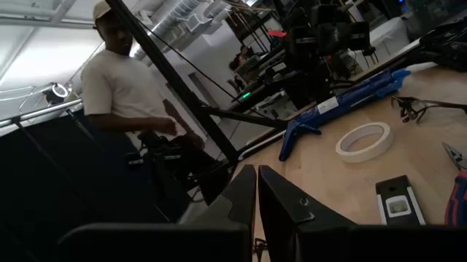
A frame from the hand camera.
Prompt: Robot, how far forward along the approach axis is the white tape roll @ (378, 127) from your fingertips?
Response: 32.2cm

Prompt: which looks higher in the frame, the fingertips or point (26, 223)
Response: the fingertips

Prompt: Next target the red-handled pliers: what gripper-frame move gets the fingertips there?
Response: 19.5cm to the right, 8.8cm down, 8.2cm forward

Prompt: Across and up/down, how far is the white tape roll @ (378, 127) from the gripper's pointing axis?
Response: 26.0cm to the right, 9.2cm down

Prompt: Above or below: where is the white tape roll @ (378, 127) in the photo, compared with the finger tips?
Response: above

